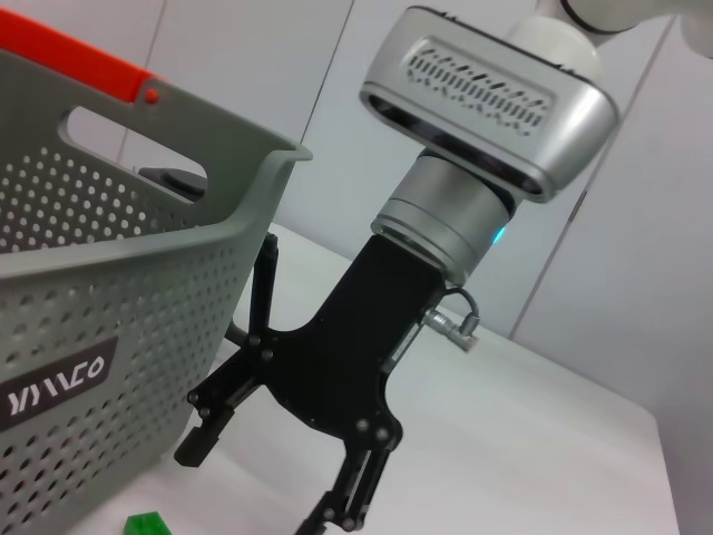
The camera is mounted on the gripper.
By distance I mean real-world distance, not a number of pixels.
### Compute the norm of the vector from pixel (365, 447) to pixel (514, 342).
approximately 25.0 in

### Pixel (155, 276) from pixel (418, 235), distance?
approximately 4.9 in

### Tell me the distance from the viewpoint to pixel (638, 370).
approximately 33.7 in

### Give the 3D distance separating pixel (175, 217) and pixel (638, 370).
approximately 25.8 in

